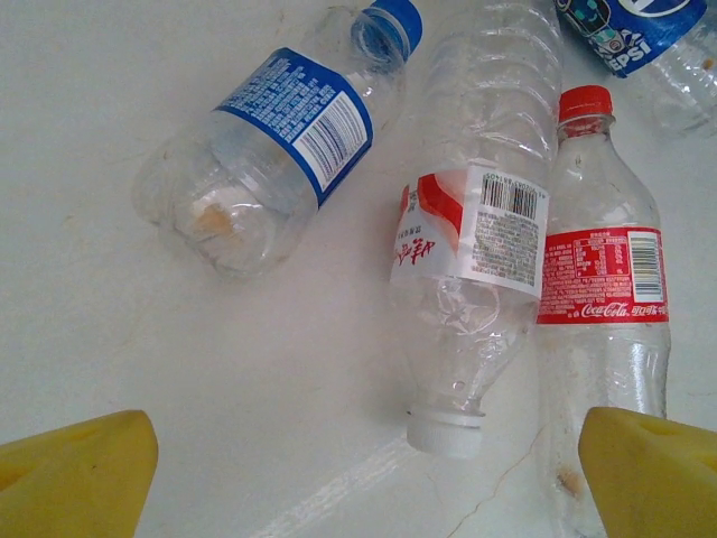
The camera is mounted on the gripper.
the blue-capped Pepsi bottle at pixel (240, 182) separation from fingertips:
9.8 centimeters
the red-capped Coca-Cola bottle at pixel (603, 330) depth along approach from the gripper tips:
10.4 centimeters
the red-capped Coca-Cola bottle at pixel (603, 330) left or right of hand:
Right
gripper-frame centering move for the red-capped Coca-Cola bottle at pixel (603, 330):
Right by 11.2 centimeters, then down by 4.3 centimeters
